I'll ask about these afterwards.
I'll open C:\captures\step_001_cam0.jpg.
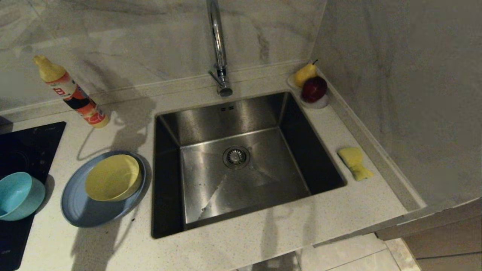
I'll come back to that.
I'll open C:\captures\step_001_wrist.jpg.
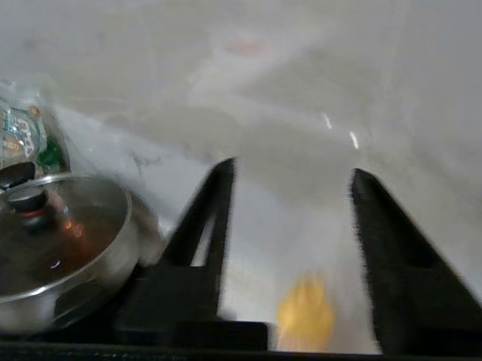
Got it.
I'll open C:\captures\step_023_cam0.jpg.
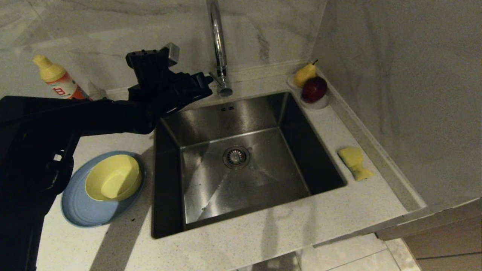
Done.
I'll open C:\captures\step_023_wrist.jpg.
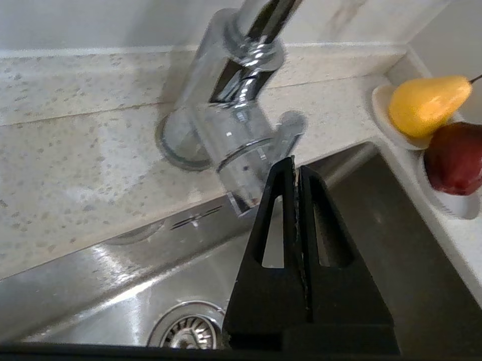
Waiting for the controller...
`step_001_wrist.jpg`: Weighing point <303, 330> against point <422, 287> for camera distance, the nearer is point <422, 287>.
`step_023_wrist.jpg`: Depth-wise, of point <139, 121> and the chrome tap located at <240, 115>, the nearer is the chrome tap located at <240, 115>.
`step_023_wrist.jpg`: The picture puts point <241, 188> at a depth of 20 cm.
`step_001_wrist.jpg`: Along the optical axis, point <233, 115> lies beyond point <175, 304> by 30 cm.
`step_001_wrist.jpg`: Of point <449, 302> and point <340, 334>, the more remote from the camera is point <340, 334>.
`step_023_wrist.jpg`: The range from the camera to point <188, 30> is 23 cm.
